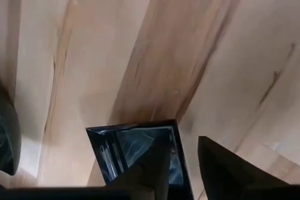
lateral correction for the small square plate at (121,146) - left 3.7 cm
